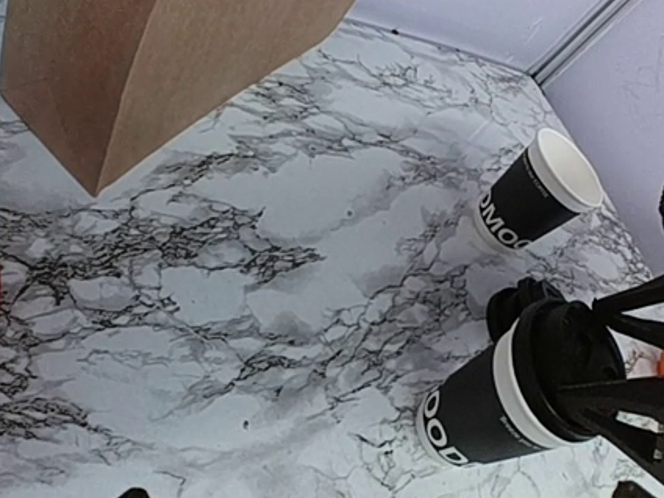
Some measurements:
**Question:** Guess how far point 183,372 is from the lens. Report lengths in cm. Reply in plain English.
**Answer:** Point 183,372 lies at roughly 29.6 centimeters from the camera.

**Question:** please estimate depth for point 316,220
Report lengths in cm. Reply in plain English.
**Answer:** The camera sees point 316,220 at a depth of 41.2 centimeters.

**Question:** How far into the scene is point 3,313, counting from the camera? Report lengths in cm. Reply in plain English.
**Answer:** The camera is separated from point 3,313 by 25.8 centimeters.

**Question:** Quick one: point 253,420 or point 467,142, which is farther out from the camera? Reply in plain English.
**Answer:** Comparing how far point 467,142 and point 253,420 are from the camera, the farther is point 467,142.

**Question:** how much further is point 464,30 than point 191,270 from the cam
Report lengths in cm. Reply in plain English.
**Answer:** Along the optical axis, point 464,30 is offset behind point 191,270 by 40.2 centimeters.

